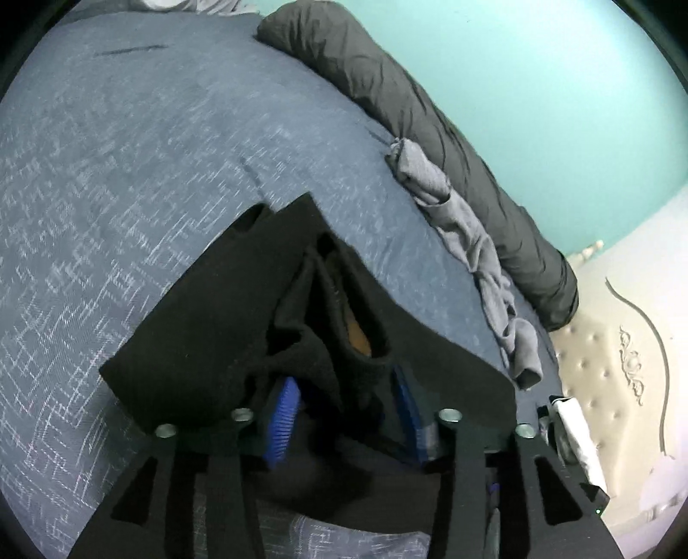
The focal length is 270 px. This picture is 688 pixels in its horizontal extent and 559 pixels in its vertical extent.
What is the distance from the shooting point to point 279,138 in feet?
0.978

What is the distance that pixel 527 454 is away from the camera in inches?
2.06

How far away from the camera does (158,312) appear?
10.8cm

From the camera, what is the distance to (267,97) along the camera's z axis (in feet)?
1.108

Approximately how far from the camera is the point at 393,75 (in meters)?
0.594

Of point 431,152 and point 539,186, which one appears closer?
point 431,152

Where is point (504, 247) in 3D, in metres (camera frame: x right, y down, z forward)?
(0.596, -0.172, 0.846)

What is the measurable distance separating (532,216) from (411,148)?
0.945 metres

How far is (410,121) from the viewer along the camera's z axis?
25.42 inches

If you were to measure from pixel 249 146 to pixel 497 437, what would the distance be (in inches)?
12.57

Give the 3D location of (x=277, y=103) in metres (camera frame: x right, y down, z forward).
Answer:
(-0.111, -0.316, 0.348)

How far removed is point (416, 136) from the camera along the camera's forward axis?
0.668 metres

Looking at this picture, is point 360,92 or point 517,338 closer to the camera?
point 517,338

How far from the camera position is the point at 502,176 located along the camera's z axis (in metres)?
0.941

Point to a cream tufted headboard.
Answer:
[602,344]

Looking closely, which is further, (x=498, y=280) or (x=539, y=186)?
(x=539, y=186)

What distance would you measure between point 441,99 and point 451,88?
6.9 centimetres

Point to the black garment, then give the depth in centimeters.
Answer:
(193, 336), 11.2 centimeters

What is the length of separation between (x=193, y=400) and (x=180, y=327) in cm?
3.5
